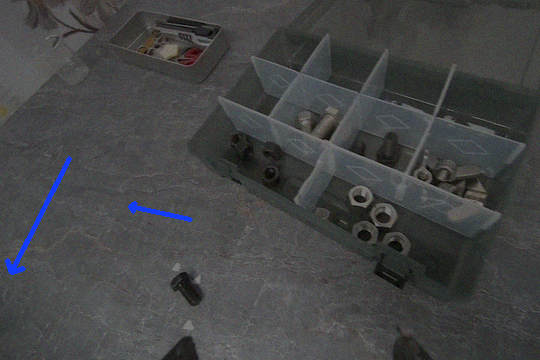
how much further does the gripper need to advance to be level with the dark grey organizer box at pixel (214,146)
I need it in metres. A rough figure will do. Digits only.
0.26
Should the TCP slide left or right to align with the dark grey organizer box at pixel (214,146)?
left
